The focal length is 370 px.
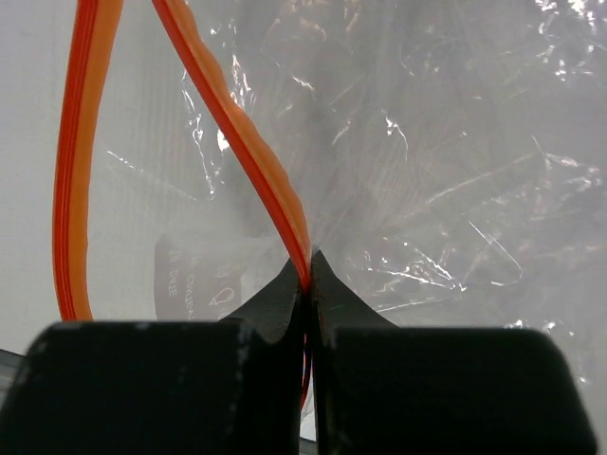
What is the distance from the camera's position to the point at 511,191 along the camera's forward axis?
0.210m

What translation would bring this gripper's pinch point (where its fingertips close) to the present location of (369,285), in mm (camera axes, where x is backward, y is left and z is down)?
(-84, -43, 22)

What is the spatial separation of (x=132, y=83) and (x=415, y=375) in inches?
9.11

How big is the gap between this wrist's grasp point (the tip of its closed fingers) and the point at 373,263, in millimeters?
93

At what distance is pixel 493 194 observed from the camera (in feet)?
0.695

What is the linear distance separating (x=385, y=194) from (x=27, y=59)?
0.219 m

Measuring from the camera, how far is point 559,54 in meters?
0.190

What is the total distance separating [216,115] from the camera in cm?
21.8

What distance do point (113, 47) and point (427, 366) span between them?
23.8 cm

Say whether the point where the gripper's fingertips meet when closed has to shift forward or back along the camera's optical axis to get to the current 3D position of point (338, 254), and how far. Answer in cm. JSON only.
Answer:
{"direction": "forward", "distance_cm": 8.3}

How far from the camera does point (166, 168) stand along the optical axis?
23.0 cm

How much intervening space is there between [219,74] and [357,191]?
0.101m

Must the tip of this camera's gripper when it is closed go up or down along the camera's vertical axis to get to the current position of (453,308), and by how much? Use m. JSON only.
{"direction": "down", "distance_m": 0.037}

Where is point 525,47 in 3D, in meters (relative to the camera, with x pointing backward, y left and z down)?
(-0.191, -0.114, -0.088)

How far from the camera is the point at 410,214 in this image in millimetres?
220

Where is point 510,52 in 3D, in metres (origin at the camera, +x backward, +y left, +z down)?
(-0.193, -0.107, -0.086)

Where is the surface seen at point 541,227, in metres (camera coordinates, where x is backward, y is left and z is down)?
(-0.213, -0.136, 0.003)

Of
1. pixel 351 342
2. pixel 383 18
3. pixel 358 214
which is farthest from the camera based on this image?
pixel 358 214

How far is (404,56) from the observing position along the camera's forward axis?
199 millimetres

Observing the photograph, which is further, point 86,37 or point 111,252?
point 111,252

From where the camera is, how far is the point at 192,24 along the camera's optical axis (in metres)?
0.204

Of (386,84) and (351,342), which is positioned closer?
(351,342)

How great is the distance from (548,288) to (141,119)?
260 millimetres

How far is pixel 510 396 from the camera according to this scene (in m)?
0.033

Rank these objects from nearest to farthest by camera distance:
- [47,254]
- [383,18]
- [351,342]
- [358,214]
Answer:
[351,342]
[383,18]
[358,214]
[47,254]

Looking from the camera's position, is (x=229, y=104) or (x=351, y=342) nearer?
(x=351, y=342)

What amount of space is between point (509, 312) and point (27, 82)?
31.8cm
